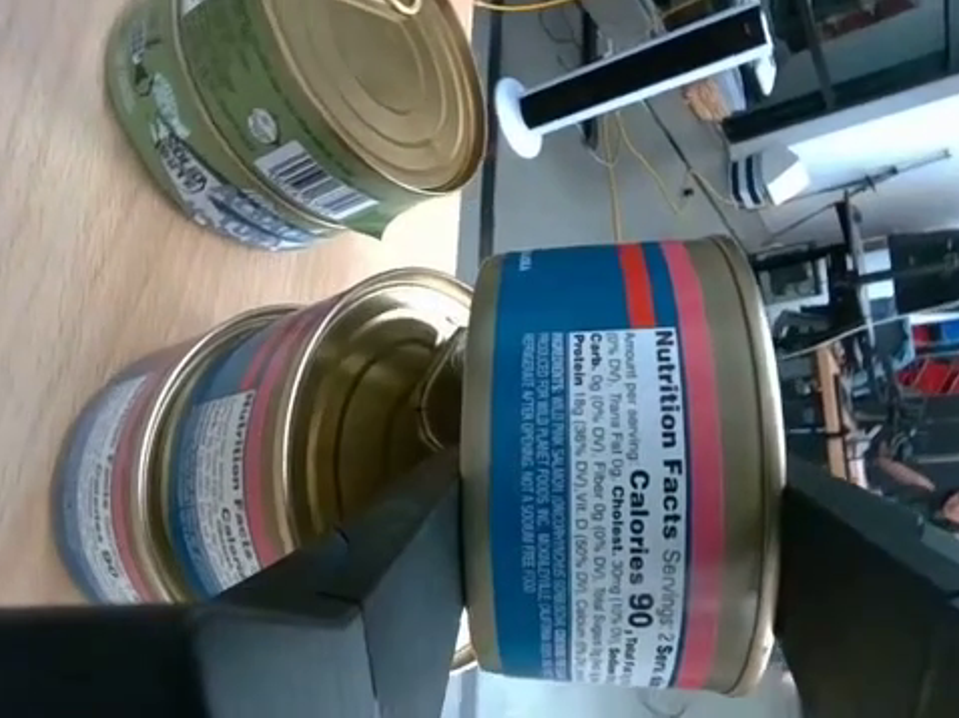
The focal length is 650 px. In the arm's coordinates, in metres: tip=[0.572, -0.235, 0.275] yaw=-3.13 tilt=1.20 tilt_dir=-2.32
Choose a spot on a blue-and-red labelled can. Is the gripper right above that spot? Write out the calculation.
Blue-and-red labelled can: pixel (618, 462)
Where the gripper would land: (166, 518)
Offset right in the image: about -0.019 m, after correcting for the viewing angle (in raw pixels, the point is right of the landing spot)
Offset up in the image: about -0.004 m
Image right, in the arm's axes = (cos(yaw), sin(yaw)) = (cos(-3.13), sin(-3.13)) = (-1.000, -0.012)
Image up, in the arm's axes = (-sin(yaw), cos(yaw)) = (0.012, -1.000)
Move = offset right * image right + offset up * image up = -0.019 * (-1.000, -0.012) + (-0.004) * (0.012, -1.000) = (0.019, 0.004) m
New position = tip + move = (0.572, -0.235) + (0.019, 0.004) = (0.591, -0.231) m
Length of the move = sqrt(0.019^2 + 0.004^2) = 0.019 m
Lined up (within 0.02 m)? 0.019 < 0.02, so yes
